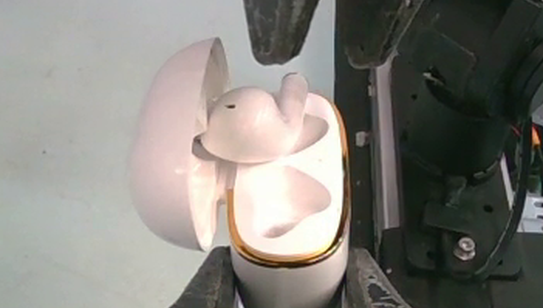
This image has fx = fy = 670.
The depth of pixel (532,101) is 34.4 cm.
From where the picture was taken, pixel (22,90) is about 48.1 cm away.
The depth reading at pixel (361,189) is 44.4 cm.
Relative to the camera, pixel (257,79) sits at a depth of 50.3 cm.
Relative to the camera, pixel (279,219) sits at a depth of 12.1 cm.
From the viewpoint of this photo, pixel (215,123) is 12.8 cm away.
